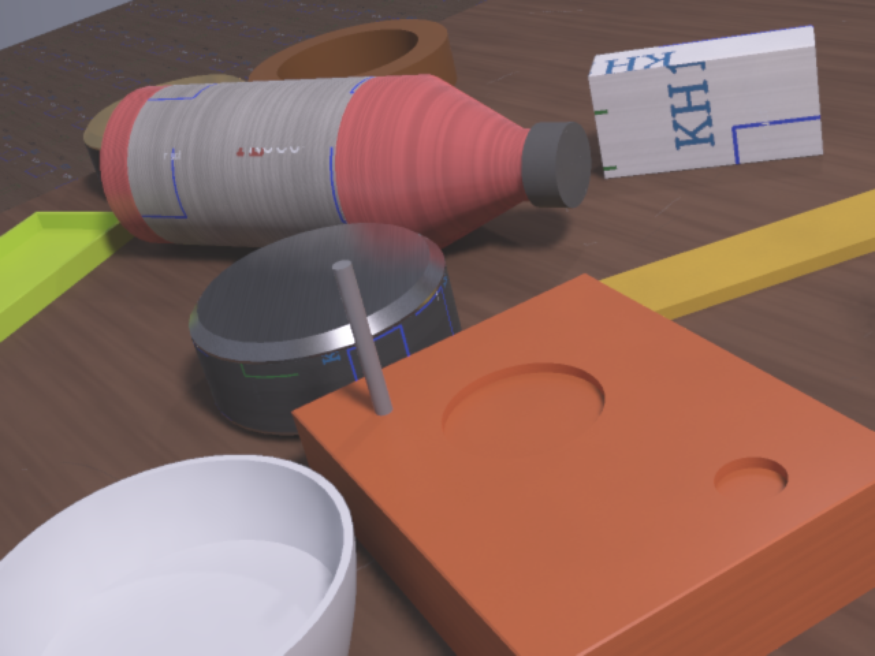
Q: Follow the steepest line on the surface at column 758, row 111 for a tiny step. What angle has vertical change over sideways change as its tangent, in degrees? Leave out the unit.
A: 90
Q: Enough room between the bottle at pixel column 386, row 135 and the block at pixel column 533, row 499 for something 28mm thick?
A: yes
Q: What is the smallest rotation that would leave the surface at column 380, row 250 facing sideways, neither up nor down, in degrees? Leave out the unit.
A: 90
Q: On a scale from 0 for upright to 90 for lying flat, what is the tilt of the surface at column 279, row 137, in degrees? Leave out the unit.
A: 43
